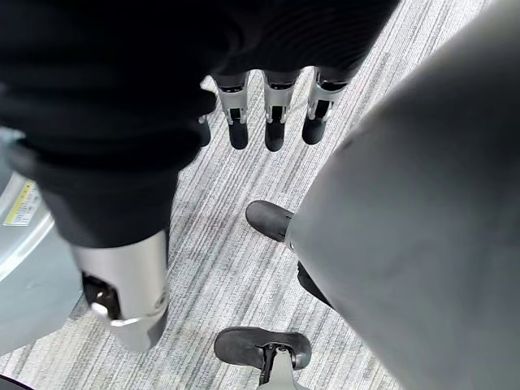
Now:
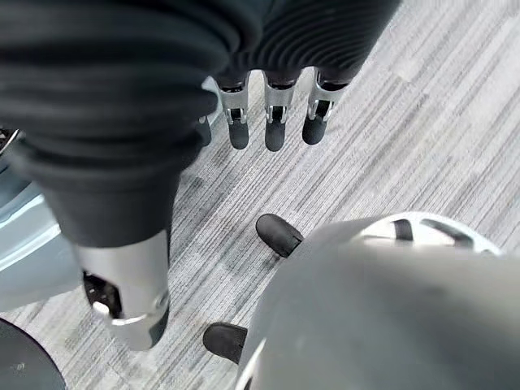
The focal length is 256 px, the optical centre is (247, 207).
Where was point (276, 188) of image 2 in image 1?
[259, 173]
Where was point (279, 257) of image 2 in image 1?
[277, 243]
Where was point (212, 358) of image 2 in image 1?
[229, 369]
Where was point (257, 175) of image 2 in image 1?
[237, 164]
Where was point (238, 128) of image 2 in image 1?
on the gripper
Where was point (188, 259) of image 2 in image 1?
[180, 268]
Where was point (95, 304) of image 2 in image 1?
on the gripper
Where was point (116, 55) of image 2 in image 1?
on the gripper
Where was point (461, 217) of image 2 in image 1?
hidden
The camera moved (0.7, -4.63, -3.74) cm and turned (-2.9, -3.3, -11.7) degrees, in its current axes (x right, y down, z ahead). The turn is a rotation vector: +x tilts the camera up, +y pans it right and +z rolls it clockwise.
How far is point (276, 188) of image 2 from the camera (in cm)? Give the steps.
In image 1: (259, 173)
Lens distortion: small
Corrected for the turn = (259, 173) rotated by (2.9, 3.3, 11.7) degrees = (282, 164)
Parallax in y = 164 - 188 = -24 px
Pixels from centre = 164 - 207 = -43 px
Depth = (focal length * move down - pixels from centre * move ahead) / parallax = (256 * (-4.63) - (-43) * (-3.74)) / (-24) = (-1185.28 - 160.82) / (-24) = -1346.1 / (-24) = 56.1 cm
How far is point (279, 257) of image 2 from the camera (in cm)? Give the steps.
In image 1: (277, 243)
Lens distortion: small
Corrected for the turn = (277, 243) rotated by (2.9, 3.3, 11.7) degrees = (285, 237)
Parallax in y = 237 - 257 = -20 px
Pixels from centre = 237 - 207 = 30 px
Depth = (focal length * move down - pixels from centre * move ahead) / parallax = (256 * (-4.63) - 30 * (-3.74)) / (-20) = (-1185.28 - (-112.2)) / (-20) = -1073.08 / (-20) = 53.7 cm
